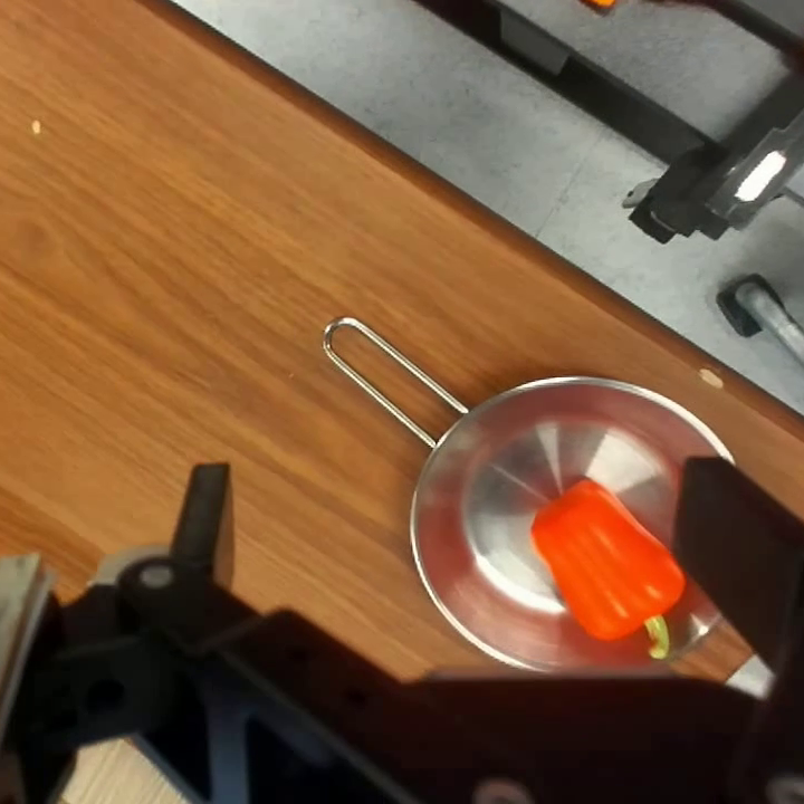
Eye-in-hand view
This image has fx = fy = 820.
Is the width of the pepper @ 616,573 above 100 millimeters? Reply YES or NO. NO
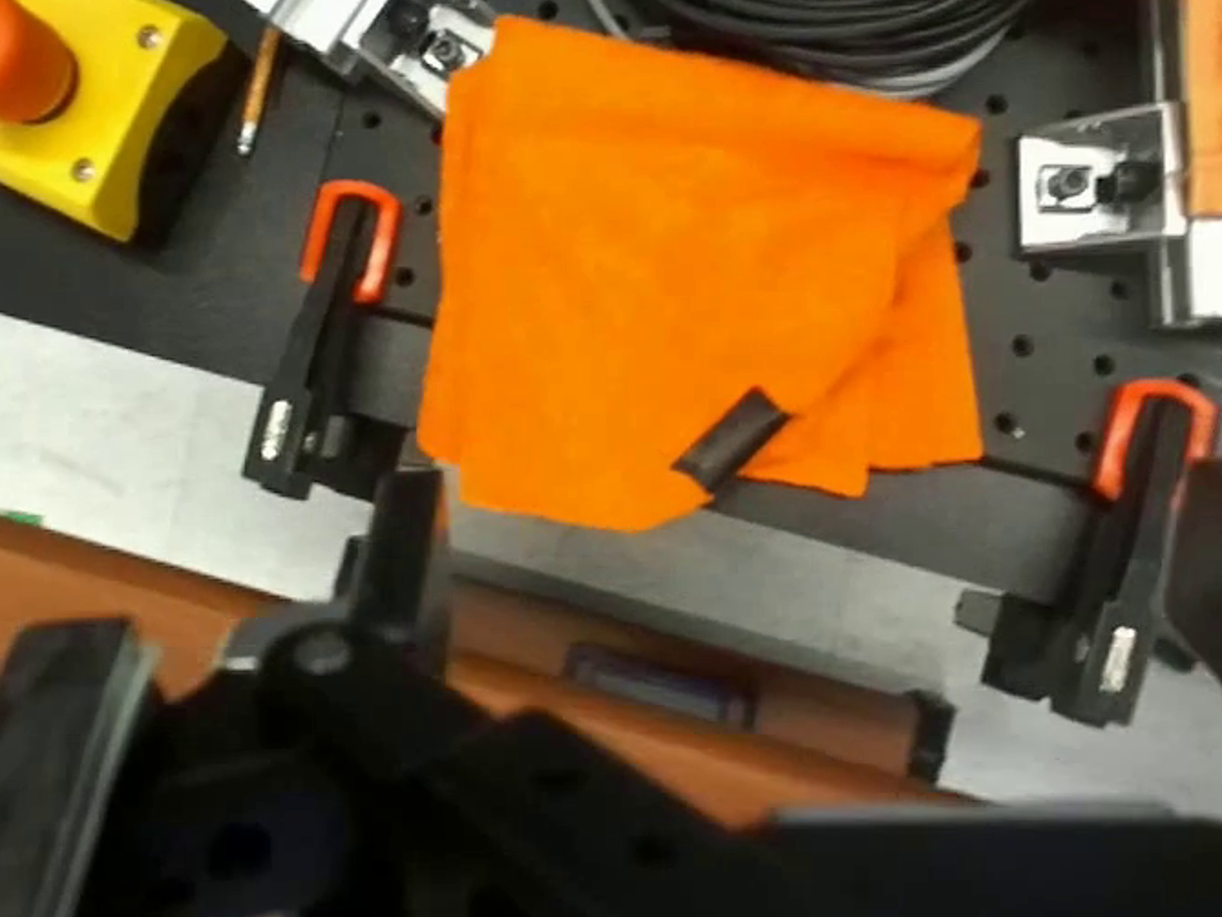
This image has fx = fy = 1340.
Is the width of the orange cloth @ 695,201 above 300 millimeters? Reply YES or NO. NO
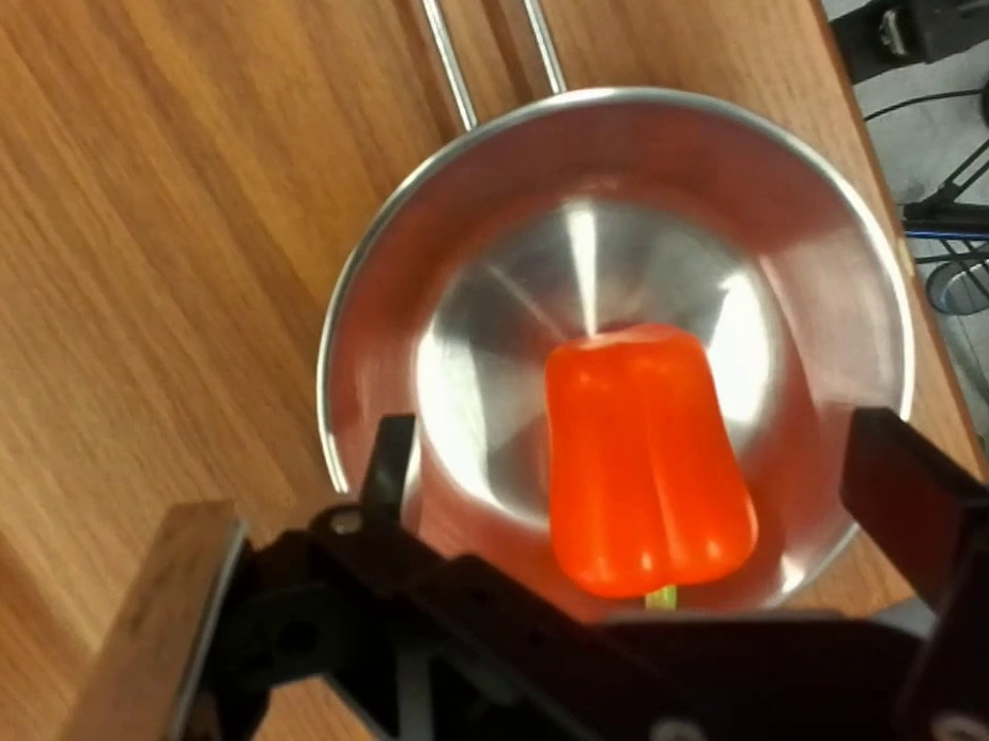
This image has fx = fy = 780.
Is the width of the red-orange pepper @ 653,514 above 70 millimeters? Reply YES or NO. NO
